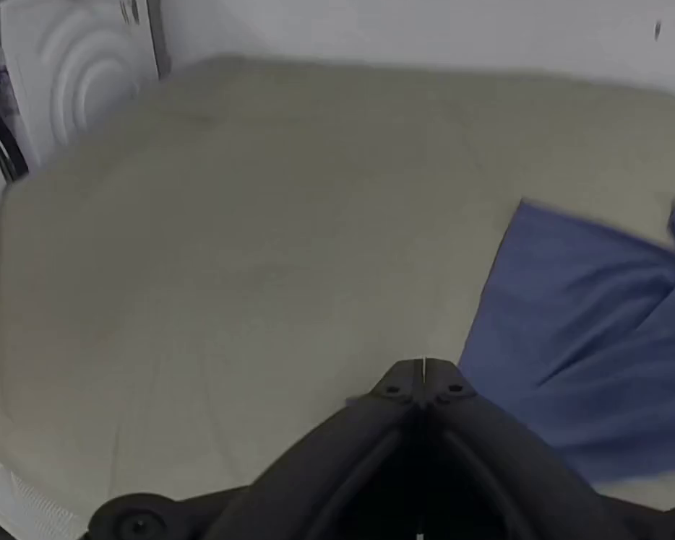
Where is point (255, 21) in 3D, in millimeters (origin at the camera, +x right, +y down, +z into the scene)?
(-285, -737, 1089)

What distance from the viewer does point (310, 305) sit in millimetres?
401

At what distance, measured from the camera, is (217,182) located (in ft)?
1.89

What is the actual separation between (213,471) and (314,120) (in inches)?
23.59

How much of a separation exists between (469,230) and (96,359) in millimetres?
428

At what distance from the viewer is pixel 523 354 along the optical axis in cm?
33.1

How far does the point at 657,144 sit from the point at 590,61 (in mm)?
502

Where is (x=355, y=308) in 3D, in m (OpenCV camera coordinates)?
(0.016, 0.037, 0.393)

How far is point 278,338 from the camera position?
0.38 m

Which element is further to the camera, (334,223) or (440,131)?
(440,131)

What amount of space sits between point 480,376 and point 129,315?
0.35 metres

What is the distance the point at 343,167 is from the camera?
582 mm

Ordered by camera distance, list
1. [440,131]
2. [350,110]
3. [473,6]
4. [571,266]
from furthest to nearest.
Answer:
[473,6]
[350,110]
[440,131]
[571,266]

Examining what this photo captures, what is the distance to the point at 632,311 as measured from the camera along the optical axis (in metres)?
0.33

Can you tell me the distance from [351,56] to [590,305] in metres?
1.03

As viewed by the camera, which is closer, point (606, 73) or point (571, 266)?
point (571, 266)

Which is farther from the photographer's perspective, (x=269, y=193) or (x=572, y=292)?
(x=269, y=193)

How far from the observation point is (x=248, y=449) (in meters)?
0.30

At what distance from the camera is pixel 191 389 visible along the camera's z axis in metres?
0.34

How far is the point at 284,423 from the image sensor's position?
31.7cm

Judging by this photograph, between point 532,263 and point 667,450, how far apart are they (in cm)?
23.5

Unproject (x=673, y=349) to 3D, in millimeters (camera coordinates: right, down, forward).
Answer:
(299, 90, 288)

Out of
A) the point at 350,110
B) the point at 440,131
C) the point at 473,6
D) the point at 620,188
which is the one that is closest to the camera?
the point at 620,188
